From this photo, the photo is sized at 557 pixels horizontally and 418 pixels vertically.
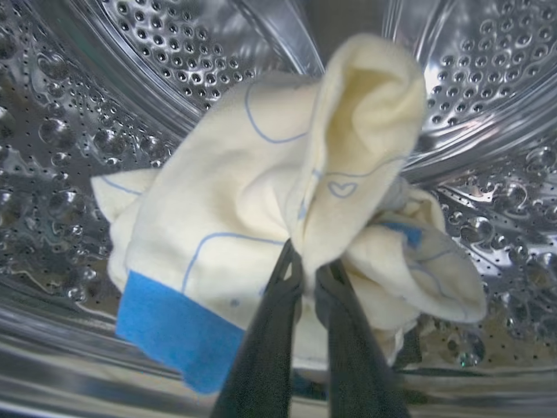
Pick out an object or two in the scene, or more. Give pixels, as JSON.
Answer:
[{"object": "clothes", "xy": [229, 226]}, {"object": "washing machine", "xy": [525, 175]}]

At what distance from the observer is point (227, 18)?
22.9cm

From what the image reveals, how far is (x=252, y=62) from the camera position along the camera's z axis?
0.819ft

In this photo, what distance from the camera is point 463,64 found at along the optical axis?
22.5 centimetres

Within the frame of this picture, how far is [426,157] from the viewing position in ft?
0.897

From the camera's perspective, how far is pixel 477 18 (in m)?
0.198

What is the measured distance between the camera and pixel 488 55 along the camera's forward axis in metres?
0.213

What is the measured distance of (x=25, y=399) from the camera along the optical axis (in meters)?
0.116
